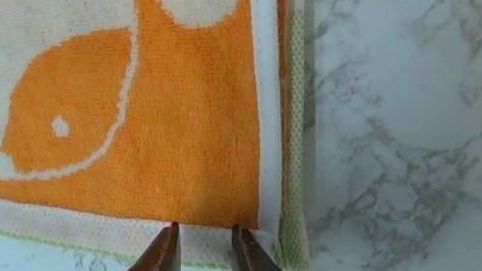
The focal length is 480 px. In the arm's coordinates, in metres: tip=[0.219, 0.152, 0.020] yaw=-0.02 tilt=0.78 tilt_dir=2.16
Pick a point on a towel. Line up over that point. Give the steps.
Towel: at (58, 61)
Spot straight below the gripper: (215, 232)
Error right in the picture ≈ -0.061 m
Error up in the picture ≈ 0.054 m
Picture right, in the arm's axes = (cos(yaw), sin(yaw)) = (cos(-0.02), sin(-0.02)) = (1.000, -0.020)
Picture up, in the arm's axes = (-sin(yaw), cos(yaw)) = (0.020, 1.000)
Move = error right × picture right + error up × picture up = -0.061 × (1.000, -0.020) + 0.054 × (0.020, 1.000) = (-0.060, 0.055) m
Target = tip + move = (0.219, 0.152) + (-0.060, 0.055) = (0.159, 0.207) m
Length of the move = √((-0.060)² + 0.055²) = 0.081 m
Already lined up (within 0.02 m)? 0.081 ≥ 0.02, so no
